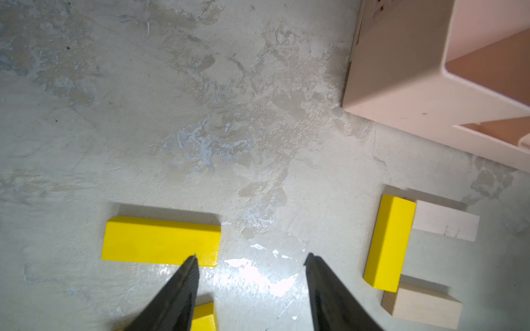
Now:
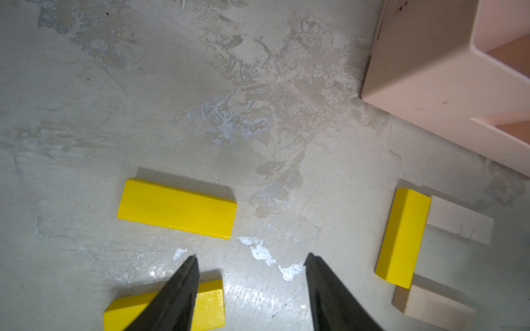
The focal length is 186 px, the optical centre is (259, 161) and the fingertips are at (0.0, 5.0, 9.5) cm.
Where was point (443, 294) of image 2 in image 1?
[430, 293]
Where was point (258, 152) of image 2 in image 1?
[240, 175]
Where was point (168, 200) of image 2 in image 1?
[152, 235]
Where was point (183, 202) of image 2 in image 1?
[168, 235]
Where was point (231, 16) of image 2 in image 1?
[200, 35]
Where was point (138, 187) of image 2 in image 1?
[120, 227]
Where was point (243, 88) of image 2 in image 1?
[220, 110]
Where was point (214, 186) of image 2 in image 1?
[198, 214]
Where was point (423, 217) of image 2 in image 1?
[408, 222]
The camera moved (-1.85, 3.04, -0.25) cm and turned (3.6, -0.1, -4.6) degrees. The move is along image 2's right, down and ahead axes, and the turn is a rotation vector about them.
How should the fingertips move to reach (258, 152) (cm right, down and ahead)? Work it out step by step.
In image 1: (240, 175)
Lens distortion: small
Without the rotation = (240, 175) rotated by (-3.6, 0.1, 4.6) degrees = (239, 185)
Shift in y = 185 − 152 = 33 px
Pixels from centre = 185 − 161 = 24 px
Depth = (focal length × move down − pixels from centre × move ahead) ÷ shift = (186 × 3.04 − 24 × (-0.25)) ÷ 33 = (565.44 − (-6)) ÷ 33 = 571.44 ÷ 33 = 17.3 cm
Right of the camera = (x − centre x) × depth ÷ focal length = (258 − 259) × 17.3 ÷ 186 = -0.1 cm
Down from the camera = (y − centre y) × depth ÷ focal length = (152 − 161) × 17.3 ÷ 186 = -0.8 cm
From the fingertips = (right, down, depth) − fingertips = (-0.1, -0.8, 17.3) − (0.0, 5.0, 9.5) = (-0.1, -5.8, 7.8) cm
Would closing now pinch that exact spot? no
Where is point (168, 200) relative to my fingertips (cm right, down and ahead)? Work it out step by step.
In image 1: (152, 235)
Lens distortion: small
Without the rotation = (152, 235) rotated by (-3.6, 0.1, 4.6) degrees = (143, 240)
Shift in y = 240 − 200 = 40 px
Pixels from centre = 240 − 161 = 79 px
Depth = (focal length × move down − pixels from centre × move ahead) ÷ shift = (186 × 3.04 − 79 × (-0.25)) ÷ 40 = (565.44 − (-19.75)) ÷ 40 = 585.19 ÷ 40 = 14.6 cm
Right of the camera ≈ -7.1 cm
Down from the camera ≈ 2.9 cm
From the fingertips = (right, down, depth) − fingertips = (-7.1, 2.9, 14.6) − (0.0, 5.0, 9.5) = (-7.1, -2.1, 5.1) cm
Would closing now pinch that exact spot? no
